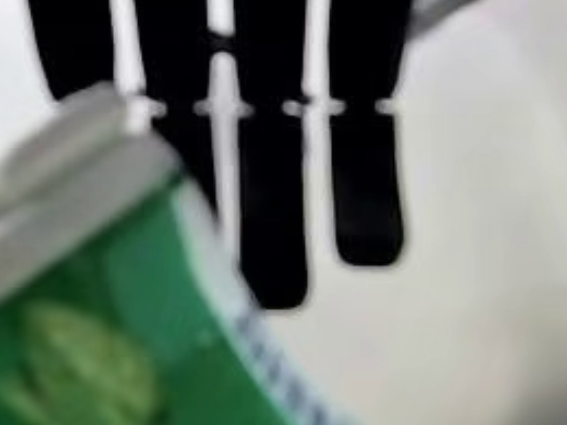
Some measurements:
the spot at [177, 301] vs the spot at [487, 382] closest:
The spot at [177, 301].
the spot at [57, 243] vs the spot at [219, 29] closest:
The spot at [57, 243].
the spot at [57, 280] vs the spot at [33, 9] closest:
The spot at [57, 280].
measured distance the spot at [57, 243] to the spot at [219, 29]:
52 mm.
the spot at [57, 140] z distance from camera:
81 mm.
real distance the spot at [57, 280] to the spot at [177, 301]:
14 mm.
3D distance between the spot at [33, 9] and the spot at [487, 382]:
155 mm.
